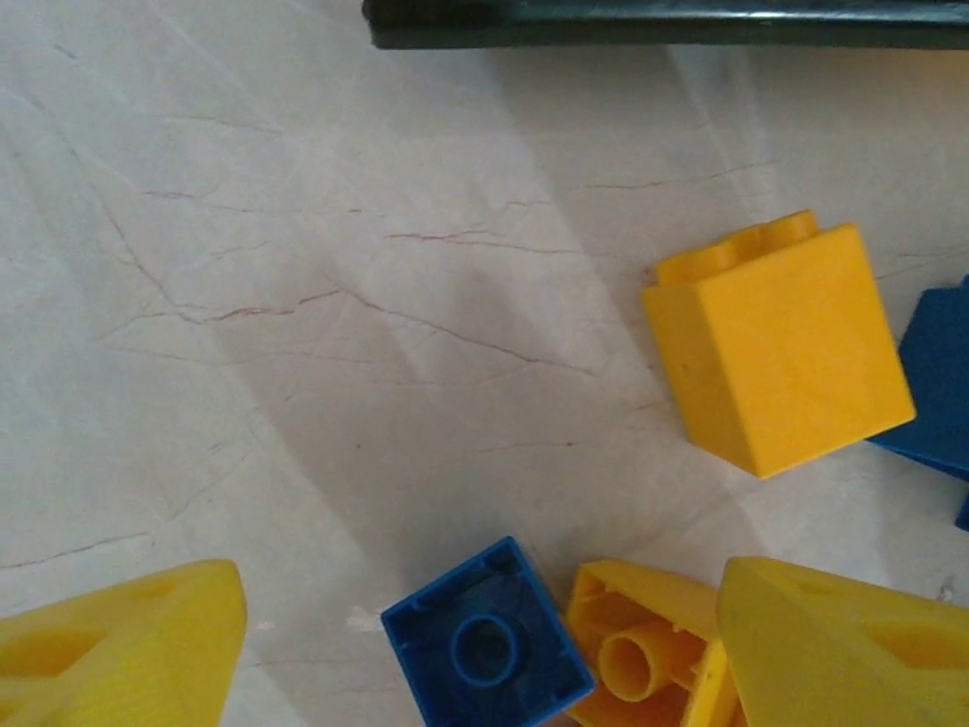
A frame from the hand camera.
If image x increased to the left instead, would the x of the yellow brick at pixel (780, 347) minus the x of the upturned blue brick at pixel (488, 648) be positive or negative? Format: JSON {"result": "negative"}
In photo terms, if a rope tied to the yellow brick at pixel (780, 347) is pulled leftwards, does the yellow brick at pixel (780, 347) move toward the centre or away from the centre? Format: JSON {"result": "toward the centre"}
